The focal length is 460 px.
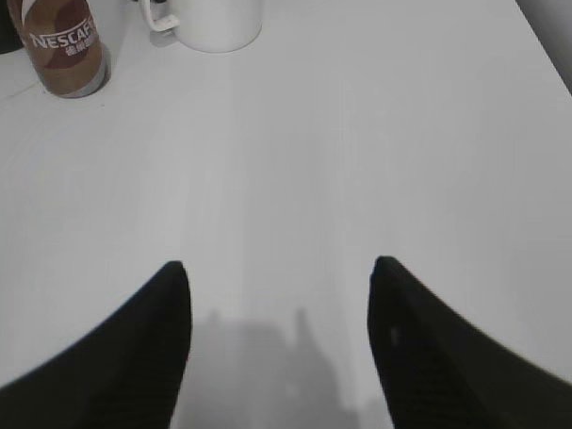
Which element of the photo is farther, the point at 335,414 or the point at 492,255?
the point at 492,255

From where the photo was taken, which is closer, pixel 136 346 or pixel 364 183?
pixel 136 346

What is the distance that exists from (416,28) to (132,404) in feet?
1.52

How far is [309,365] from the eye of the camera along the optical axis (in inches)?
10.76

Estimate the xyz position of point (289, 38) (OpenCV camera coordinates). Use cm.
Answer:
(0.4, -17.2, 44.6)

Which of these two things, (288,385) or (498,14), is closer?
(288,385)

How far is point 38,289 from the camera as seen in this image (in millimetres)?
294

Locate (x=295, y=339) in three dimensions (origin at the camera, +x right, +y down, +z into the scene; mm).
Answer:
(6, 75, 281)

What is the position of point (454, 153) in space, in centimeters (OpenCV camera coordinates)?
(13.4, -4.9, 36.8)

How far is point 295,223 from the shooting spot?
326 millimetres

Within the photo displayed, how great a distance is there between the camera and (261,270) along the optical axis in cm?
30.6

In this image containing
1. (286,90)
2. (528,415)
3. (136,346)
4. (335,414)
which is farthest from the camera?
(286,90)

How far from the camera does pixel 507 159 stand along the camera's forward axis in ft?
1.20

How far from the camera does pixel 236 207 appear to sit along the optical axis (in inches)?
13.10

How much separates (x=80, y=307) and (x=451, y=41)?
1.306 feet

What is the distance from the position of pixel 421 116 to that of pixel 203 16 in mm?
209

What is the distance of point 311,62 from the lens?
16.77 inches

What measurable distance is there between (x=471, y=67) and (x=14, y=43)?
41.7cm

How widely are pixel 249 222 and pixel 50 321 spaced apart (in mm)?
136

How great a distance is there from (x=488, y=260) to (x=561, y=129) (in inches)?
6.06

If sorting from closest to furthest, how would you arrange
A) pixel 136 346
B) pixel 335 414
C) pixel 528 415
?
1. pixel 528 415
2. pixel 136 346
3. pixel 335 414

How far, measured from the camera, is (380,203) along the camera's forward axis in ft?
1.11

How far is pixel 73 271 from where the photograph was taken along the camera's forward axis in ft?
0.99
